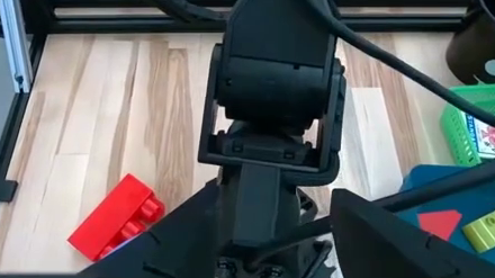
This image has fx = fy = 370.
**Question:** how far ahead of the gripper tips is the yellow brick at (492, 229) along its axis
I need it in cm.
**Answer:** roughly 24.9 centimetres

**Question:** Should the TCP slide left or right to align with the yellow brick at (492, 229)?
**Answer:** right

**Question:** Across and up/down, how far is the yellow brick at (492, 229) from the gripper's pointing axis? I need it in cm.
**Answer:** right 26.8 centimetres, down 18.1 centimetres

